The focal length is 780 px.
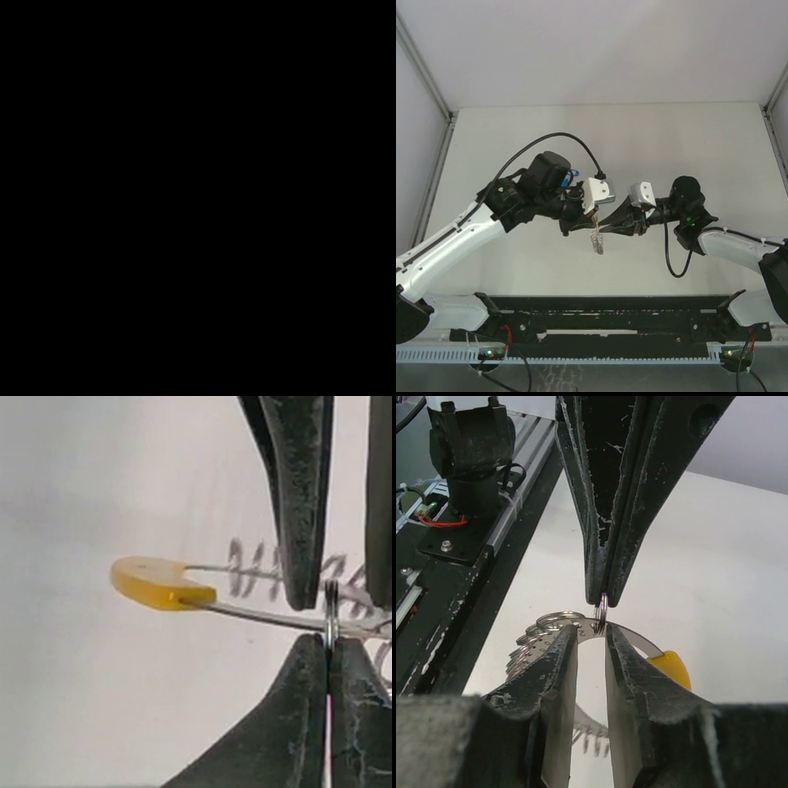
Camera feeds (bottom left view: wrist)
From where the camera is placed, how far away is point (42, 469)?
1.220ft

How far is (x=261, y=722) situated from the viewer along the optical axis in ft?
0.335

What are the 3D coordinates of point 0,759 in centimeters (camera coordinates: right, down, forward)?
(-8.7, 7.7, 38.3)

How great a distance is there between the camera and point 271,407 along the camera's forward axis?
0.119 metres

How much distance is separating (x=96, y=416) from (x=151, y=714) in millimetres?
138

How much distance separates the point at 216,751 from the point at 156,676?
27.8 centimetres

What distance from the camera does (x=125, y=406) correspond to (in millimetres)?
363

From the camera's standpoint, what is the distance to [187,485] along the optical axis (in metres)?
0.361

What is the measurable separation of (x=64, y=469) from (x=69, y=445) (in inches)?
0.43

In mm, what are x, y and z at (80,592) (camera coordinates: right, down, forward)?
(-51, 0, 372)

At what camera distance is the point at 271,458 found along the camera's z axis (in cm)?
14.8

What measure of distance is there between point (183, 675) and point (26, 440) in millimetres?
129

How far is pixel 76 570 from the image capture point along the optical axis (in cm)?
37.2

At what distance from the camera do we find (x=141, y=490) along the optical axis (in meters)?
0.364

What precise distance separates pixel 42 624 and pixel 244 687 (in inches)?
3.82

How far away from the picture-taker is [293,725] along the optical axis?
98 millimetres

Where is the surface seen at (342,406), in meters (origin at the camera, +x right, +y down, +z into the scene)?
(0.065, -0.083, 0.338)

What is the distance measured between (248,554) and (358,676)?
9.55 inches
